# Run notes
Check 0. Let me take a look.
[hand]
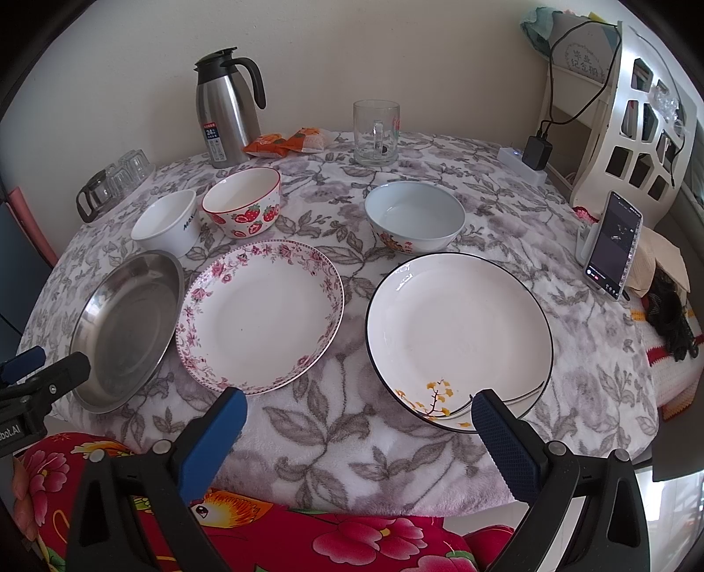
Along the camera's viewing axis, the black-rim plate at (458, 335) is 10 inches out.
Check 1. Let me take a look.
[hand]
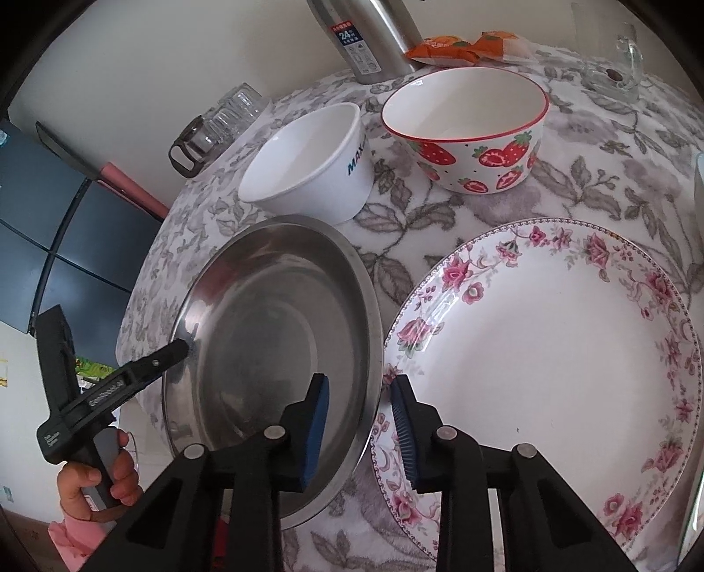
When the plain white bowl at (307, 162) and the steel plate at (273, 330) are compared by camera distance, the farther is the plain white bowl.
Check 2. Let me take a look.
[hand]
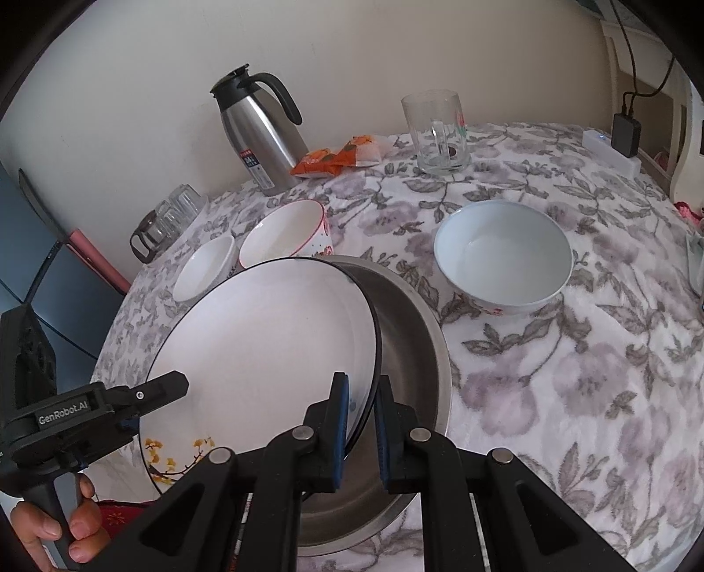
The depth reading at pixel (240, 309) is 8 inches.
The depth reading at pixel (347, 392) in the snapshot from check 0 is 9 inches.
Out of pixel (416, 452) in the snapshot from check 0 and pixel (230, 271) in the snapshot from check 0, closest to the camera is pixel (416, 452) in the snapshot from check 0.
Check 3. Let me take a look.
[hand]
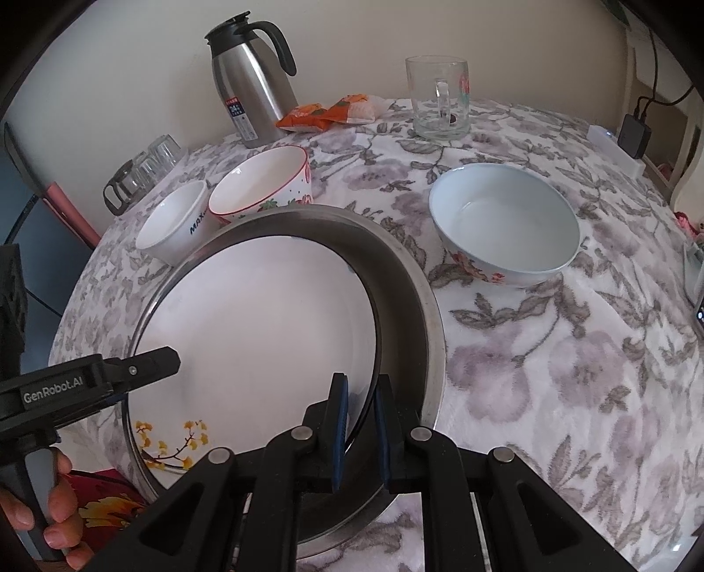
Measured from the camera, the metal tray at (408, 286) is 5 inches away.
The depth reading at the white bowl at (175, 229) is 9 inches.
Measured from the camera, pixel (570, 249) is 5 inches away.
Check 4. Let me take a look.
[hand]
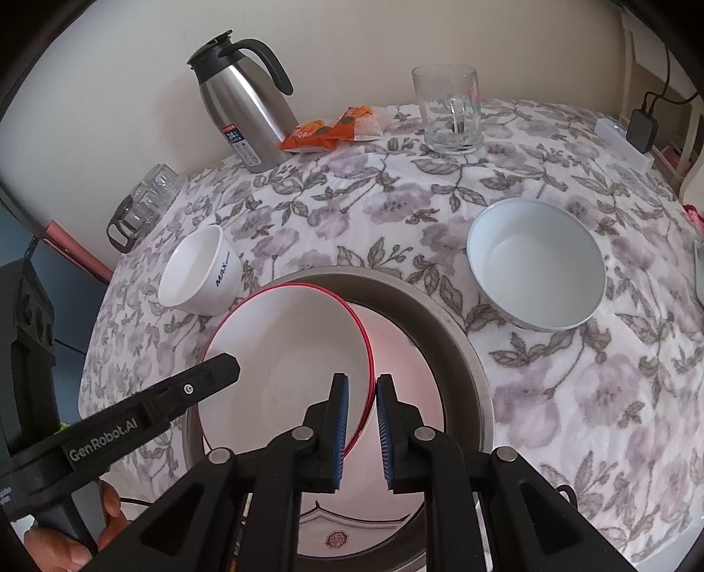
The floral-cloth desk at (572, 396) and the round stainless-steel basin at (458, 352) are 5 inches apart.
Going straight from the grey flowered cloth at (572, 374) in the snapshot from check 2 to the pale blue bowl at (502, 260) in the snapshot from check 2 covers 5 inches.
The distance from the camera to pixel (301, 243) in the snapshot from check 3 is 7 inches.
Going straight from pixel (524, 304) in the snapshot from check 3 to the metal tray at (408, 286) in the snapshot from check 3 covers 4 inches.
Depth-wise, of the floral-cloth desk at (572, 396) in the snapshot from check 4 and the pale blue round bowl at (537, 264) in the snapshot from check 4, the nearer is the floral-cloth desk.
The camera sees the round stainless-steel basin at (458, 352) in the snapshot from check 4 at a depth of 6 inches.
